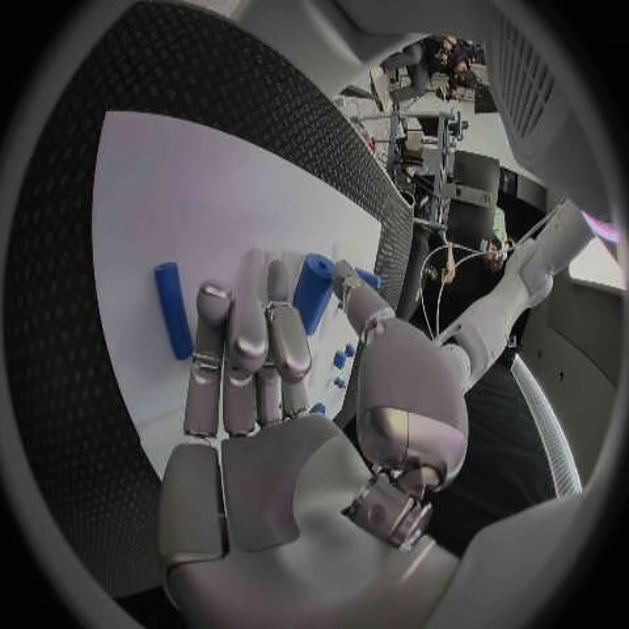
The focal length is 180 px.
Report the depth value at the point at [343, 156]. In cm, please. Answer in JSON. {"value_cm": 18.6}
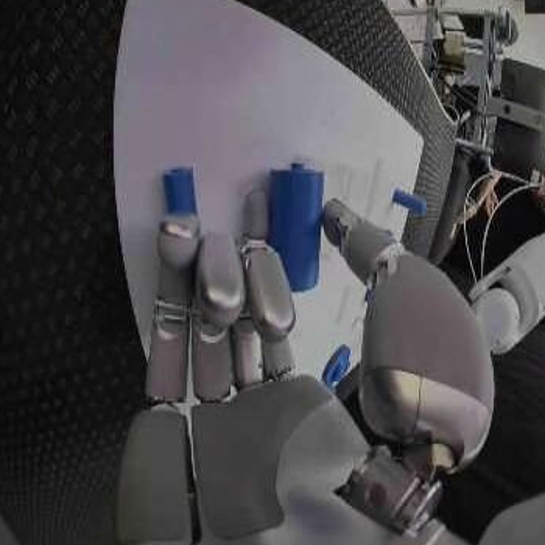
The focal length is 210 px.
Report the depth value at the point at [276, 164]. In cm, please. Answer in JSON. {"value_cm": 12.6}
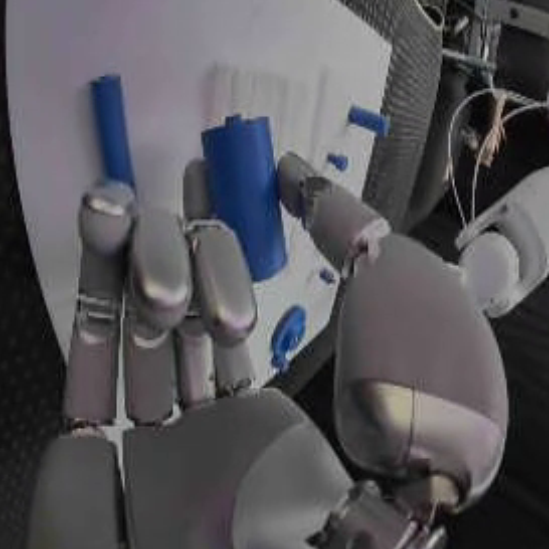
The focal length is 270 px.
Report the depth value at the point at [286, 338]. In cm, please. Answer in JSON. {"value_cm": 34.7}
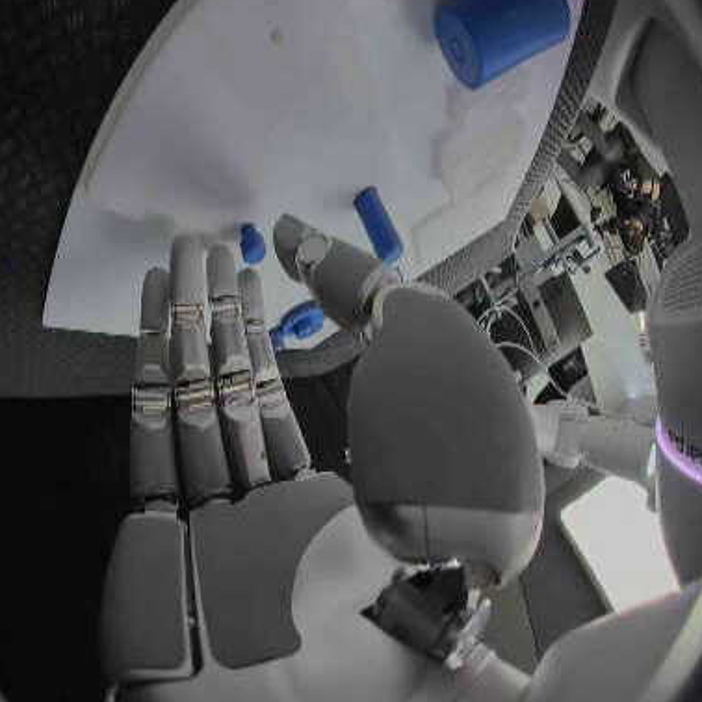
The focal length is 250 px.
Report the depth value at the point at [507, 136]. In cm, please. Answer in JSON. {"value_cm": 16.0}
